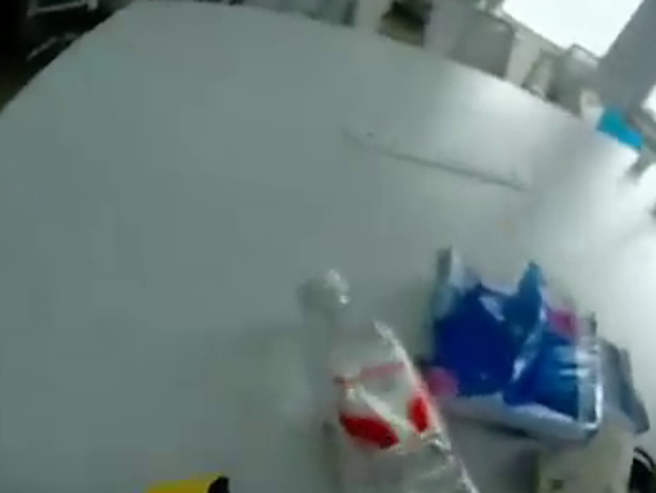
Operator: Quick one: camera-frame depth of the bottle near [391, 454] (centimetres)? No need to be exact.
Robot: Roughly 16 centimetres from the viewpoint.
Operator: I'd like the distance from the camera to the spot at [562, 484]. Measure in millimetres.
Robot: It's about 166 millimetres away.
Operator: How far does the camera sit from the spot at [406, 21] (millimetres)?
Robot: The camera is 3415 millimetres from the spot at [406, 21].
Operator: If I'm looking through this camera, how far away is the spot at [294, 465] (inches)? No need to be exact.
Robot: 8 inches from the camera.
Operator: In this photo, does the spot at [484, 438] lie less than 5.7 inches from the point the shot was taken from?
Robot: No.
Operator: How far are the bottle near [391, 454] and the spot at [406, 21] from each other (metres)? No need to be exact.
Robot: That's roughly 4.02 metres.
